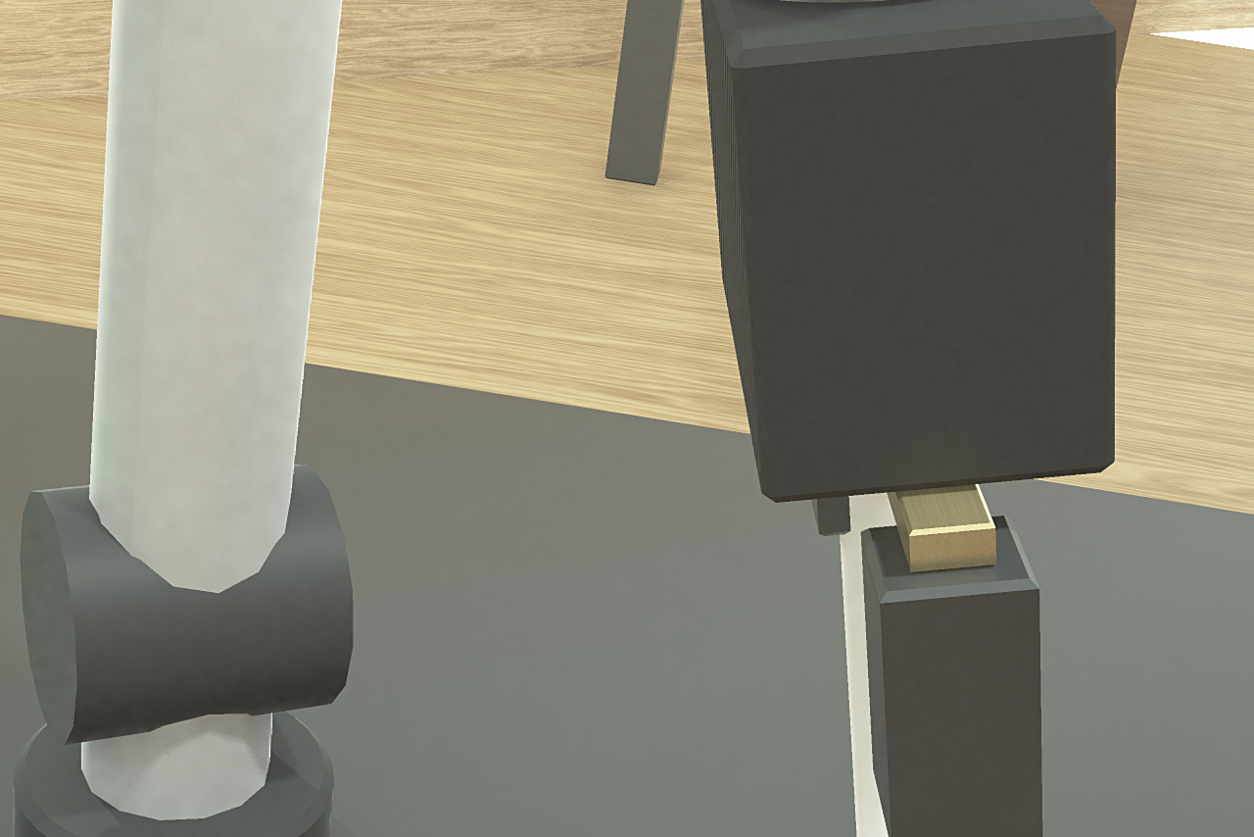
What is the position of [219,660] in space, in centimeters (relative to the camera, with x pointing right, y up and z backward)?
(-13.9, -8.3, -73.0)

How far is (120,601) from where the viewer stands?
2.337ft

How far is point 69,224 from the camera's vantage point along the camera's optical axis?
3.23m

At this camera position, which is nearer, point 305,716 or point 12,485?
point 305,716

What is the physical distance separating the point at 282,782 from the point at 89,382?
16.65 inches

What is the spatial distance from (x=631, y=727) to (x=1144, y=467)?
213.7 centimetres

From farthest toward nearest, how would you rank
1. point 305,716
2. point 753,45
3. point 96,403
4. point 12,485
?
point 12,485
point 305,716
point 96,403
point 753,45

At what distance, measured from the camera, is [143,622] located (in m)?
0.71

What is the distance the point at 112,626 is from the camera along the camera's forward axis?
0.71 metres

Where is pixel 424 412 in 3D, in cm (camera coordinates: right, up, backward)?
(-11.1, 0.4, -117.3)

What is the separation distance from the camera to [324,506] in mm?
756

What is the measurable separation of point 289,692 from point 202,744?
36 millimetres

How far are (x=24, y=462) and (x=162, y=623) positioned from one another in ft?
1.24

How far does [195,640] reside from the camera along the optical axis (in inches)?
28.52

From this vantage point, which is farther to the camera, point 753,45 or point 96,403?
point 96,403

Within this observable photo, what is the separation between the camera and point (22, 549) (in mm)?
775

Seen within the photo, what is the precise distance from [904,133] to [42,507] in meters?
0.54

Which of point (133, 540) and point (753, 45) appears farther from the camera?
point (133, 540)

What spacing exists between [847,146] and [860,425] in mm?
36

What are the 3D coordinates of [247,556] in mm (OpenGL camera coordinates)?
(-129, -47, -727)

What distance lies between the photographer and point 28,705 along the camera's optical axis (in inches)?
34.60

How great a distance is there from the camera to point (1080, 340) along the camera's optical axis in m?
0.26

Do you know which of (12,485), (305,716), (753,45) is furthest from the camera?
(12,485)
